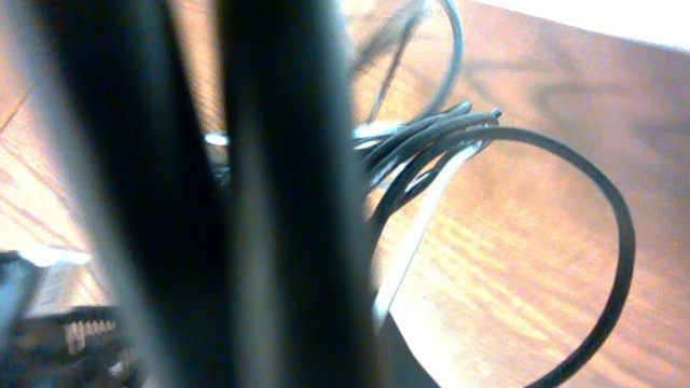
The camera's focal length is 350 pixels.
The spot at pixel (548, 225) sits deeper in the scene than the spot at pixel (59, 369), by 15.2 centimetres.
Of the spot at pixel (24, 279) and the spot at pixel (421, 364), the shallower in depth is the spot at pixel (24, 279).
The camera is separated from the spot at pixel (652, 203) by 34.9 centimetres.
